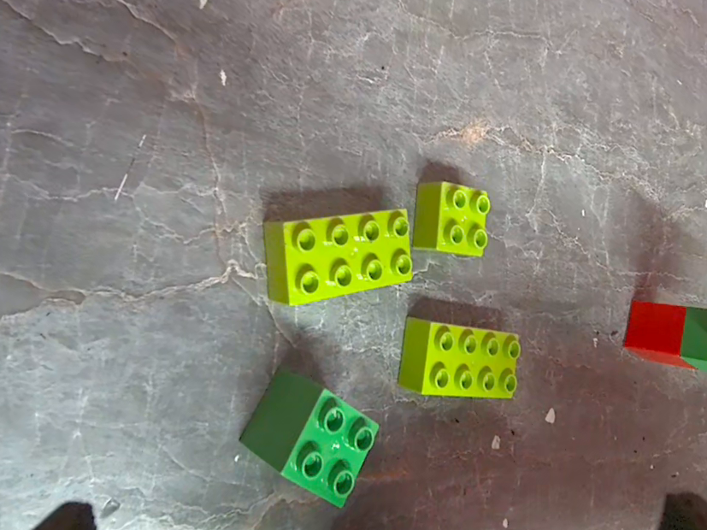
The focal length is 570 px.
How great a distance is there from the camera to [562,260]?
0.358 metres

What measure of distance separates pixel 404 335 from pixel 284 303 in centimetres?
7.7

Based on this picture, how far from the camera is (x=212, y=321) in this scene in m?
0.236

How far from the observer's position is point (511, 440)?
1.110 ft

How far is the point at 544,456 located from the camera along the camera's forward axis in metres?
0.355

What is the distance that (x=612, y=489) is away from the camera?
39.6 cm

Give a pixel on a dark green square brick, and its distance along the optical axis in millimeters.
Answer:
(311, 438), 220 millimeters

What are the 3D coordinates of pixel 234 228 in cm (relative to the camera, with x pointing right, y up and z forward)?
(-4.8, 1.5, 23.8)

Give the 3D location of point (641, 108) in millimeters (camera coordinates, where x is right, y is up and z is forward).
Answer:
(211, 108, 403)

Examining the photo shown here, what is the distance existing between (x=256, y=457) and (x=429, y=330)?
9.2 cm

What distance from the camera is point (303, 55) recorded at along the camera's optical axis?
0.251 meters

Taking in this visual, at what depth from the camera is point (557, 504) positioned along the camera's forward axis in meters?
0.364

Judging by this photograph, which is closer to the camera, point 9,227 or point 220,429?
point 9,227

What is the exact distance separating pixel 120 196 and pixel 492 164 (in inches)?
7.81

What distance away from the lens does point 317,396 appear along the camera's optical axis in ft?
0.729

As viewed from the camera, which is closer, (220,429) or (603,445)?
(220,429)

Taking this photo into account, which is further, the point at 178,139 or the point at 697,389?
the point at 697,389

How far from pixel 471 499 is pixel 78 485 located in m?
0.198
